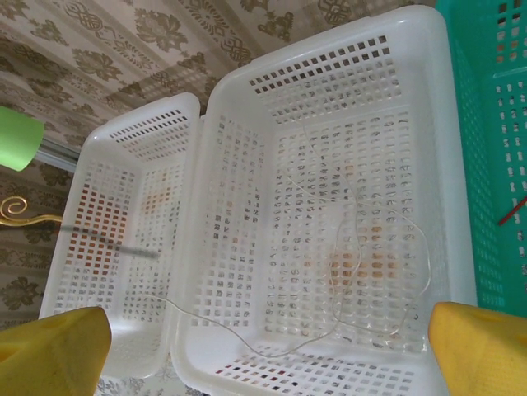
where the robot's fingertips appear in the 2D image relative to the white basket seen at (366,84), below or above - Below
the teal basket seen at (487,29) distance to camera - 295 mm
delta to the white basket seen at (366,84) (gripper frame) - 115 mm to the right, 34 mm up and 311 mm forward
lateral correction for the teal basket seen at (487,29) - Right
